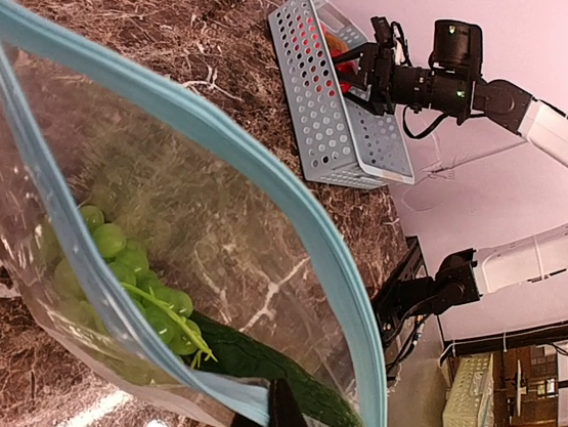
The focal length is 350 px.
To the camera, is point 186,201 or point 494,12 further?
point 494,12

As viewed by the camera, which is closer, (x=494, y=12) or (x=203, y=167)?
(x=203, y=167)

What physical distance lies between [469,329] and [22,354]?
32.85 inches

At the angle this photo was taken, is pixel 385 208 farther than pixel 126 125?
Yes

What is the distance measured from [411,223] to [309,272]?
0.427 meters

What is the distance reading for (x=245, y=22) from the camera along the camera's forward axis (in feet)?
1.402

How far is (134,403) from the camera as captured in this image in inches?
7.96

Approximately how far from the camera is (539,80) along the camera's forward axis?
51.3cm

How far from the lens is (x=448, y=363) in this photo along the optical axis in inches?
29.02

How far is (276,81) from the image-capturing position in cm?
44.7

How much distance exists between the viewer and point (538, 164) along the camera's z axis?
1.825ft

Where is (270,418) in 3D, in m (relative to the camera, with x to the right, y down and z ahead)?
(-0.002, 0.047, 0.072)

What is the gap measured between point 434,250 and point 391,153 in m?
0.290

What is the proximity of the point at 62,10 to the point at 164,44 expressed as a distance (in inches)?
4.27

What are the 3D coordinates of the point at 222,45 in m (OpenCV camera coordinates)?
(-0.070, -0.197, 0.376)

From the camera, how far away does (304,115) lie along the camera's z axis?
1.410 feet

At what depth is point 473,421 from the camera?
0.563m
